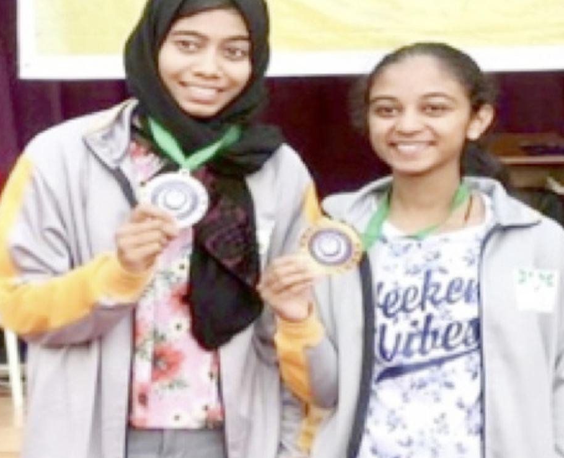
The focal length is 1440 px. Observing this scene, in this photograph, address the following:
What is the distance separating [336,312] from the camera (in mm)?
2683

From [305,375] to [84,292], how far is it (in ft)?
1.43

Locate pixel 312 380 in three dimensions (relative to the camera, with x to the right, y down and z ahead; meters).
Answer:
(0.06, 0.28, 2.62)

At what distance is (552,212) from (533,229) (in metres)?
2.34

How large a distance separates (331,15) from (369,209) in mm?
1863

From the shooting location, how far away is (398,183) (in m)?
2.75

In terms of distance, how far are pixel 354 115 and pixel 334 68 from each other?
1649 millimetres

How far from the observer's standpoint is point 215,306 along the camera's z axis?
8.37ft

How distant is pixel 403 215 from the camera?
2.73 meters

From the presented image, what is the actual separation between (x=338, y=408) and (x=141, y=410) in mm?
363

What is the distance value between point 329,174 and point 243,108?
320 cm

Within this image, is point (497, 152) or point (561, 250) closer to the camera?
point (561, 250)

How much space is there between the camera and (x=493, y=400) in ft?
8.49

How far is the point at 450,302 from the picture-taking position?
262cm

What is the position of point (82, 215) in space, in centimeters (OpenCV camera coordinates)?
(-35, -2, 256)

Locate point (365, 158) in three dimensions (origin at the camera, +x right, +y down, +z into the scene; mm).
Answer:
(337, -286, 5827)

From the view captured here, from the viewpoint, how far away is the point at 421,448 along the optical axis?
2591mm

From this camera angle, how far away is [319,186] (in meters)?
5.85

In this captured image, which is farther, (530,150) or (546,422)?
(530,150)

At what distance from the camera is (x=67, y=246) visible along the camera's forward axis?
257 centimetres

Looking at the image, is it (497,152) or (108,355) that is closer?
(108,355)
